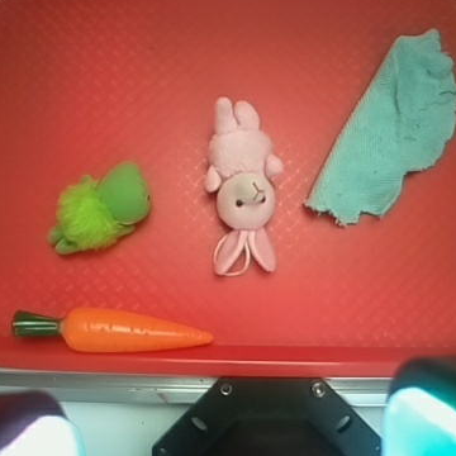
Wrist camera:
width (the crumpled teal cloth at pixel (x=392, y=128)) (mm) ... 68
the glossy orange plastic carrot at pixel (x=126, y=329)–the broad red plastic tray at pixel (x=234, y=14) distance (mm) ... 237
